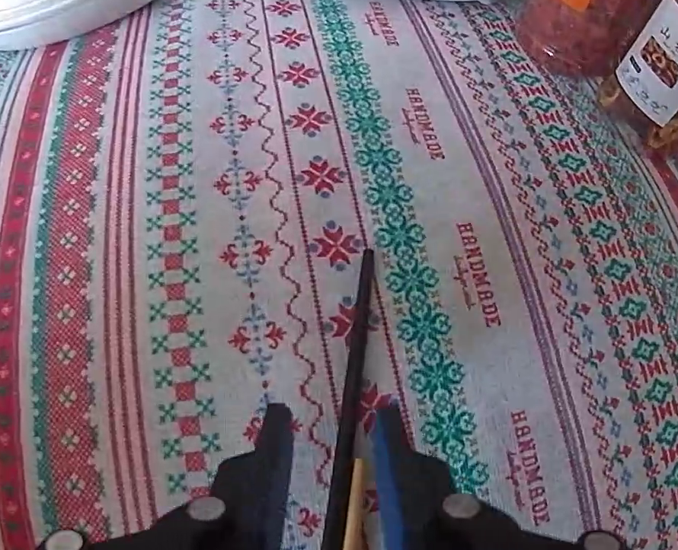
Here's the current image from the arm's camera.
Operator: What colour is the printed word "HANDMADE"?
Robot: Red
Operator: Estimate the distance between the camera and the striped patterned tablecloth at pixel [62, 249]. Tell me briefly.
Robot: I'd say 15.1 cm.
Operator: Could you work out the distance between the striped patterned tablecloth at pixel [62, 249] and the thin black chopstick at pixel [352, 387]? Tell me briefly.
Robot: roughly 11.5 cm
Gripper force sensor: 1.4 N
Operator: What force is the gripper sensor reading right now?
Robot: 1.4 N
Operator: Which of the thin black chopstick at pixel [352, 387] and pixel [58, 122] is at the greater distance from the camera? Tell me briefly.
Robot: pixel [58, 122]
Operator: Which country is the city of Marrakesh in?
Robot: Marrakesh is in Morocco.
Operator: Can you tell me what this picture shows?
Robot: A gripper's dark fingers are over a patterned cloth with a thin black stick and a light tan stick between them, and there are containers in the top right corner and part of a pale rounded object at the top left.
